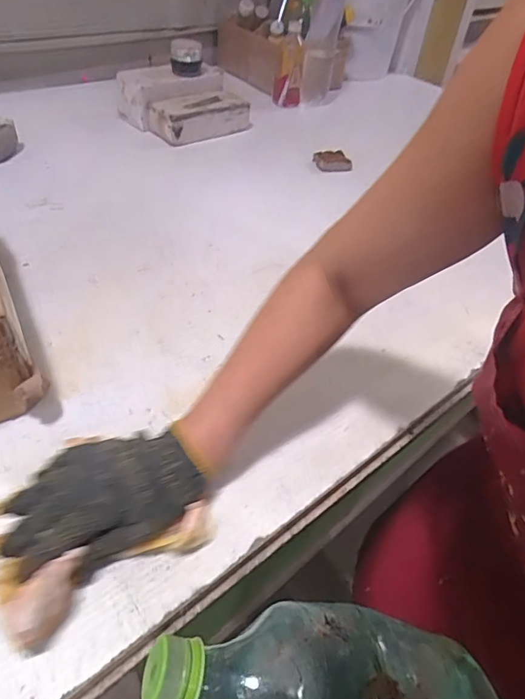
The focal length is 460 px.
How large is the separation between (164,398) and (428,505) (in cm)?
37.2

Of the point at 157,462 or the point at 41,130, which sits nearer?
the point at 157,462

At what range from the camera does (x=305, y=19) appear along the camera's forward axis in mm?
1090

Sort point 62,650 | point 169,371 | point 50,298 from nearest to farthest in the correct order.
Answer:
1. point 62,650
2. point 169,371
3. point 50,298

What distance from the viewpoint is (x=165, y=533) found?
0.370 m

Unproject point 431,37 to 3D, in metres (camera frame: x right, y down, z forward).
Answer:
(0.558, -1.035, 1.490)

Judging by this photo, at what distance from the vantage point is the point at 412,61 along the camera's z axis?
1493 mm

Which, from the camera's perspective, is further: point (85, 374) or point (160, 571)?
point (85, 374)

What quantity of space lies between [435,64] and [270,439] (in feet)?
5.452

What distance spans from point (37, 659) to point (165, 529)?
0.384ft

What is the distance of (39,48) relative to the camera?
1.071 m

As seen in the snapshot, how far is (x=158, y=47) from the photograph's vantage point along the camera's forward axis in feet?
4.085

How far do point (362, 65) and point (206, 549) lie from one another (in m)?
1.418

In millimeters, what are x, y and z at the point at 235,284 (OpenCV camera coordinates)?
(-39, -92, 643)

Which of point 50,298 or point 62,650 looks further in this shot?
point 50,298

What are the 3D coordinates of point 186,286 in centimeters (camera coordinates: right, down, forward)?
(-10.4, -8.7, 62.2)

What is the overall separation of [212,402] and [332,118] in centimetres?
107.5

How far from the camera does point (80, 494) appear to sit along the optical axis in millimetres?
355

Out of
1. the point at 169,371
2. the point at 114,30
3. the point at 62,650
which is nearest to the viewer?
the point at 62,650

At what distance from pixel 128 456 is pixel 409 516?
16.24 inches

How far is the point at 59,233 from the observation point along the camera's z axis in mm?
674

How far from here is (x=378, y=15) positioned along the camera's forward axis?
4.141ft

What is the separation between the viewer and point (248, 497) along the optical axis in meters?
0.421
